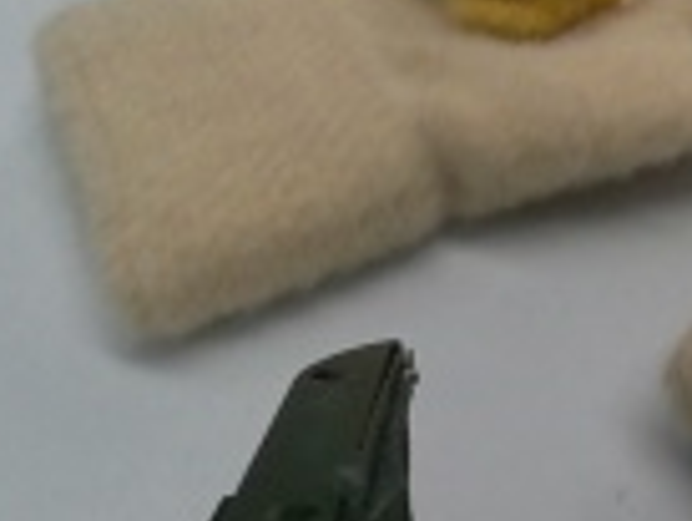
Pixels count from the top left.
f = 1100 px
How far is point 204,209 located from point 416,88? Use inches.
They're about 1.5 inches apart.

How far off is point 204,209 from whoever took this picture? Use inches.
Depth: 6.6 inches.

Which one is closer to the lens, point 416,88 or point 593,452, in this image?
Point 593,452 is closer.

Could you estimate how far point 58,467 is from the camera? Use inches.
6.5 inches or so.

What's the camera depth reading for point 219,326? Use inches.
Roughly 7.0 inches from the viewpoint.

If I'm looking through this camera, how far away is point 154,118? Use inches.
I'd say 7.1 inches.

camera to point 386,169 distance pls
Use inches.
Depth: 6.6 inches.

